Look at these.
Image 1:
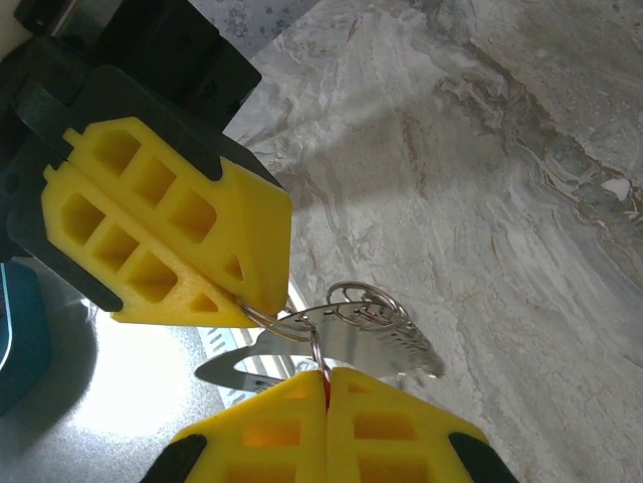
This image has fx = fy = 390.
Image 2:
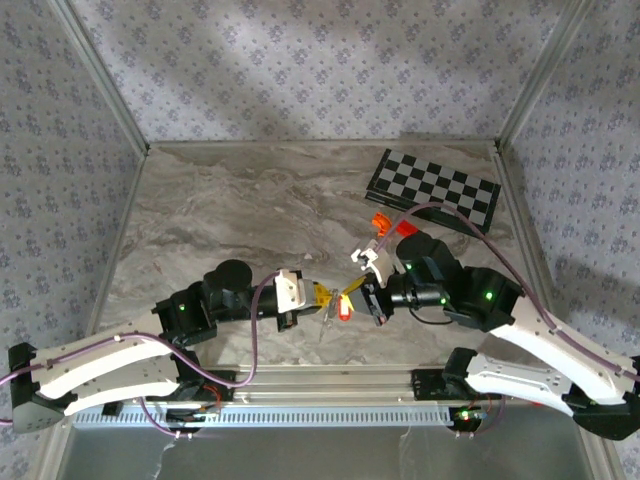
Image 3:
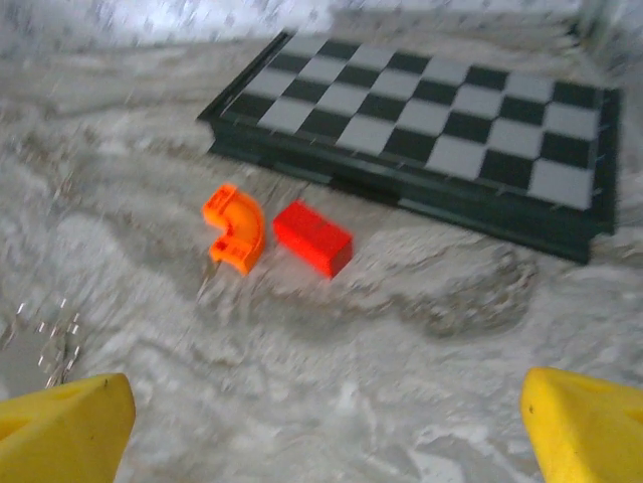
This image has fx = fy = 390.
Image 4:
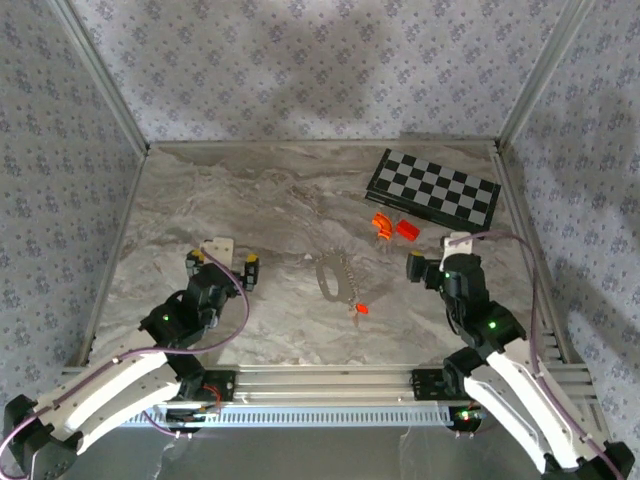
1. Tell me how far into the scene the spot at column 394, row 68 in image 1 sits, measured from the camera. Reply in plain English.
Along the camera's viewing axis, the spot at column 394, row 68 in image 1 is 50.2 cm out.
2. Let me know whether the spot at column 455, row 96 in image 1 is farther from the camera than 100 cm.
no
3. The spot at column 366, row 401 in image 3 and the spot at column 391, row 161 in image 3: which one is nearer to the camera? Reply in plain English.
Checking the spot at column 366, row 401 in image 3 against the spot at column 391, row 161 in image 3, the one with less depth is the spot at column 366, row 401 in image 3.
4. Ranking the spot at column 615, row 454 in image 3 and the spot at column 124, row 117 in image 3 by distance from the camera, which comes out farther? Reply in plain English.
From the camera's viewpoint, the farther of the spot at column 615, row 454 in image 3 and the spot at column 124, row 117 in image 3 is the spot at column 124, row 117 in image 3.
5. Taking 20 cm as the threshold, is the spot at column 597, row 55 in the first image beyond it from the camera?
yes
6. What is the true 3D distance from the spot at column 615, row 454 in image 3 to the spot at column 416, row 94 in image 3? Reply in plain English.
As the crow flies, the spot at column 615, row 454 in image 3 to the spot at column 416, row 94 in image 3 is 35.6 cm.
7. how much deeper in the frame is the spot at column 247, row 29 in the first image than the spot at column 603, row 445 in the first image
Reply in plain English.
Along the optical axis, the spot at column 247, row 29 in the first image is offset behind the spot at column 603, row 445 in the first image by 39.3 cm.
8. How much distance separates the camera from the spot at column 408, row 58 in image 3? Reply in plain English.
The spot at column 408, row 58 in image 3 is at a depth of 40.9 cm.
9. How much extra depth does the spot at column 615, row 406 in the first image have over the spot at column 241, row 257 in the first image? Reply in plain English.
Measured from the camera, the spot at column 615, row 406 in the first image sits behind the spot at column 241, row 257 in the first image by 18.3 cm.
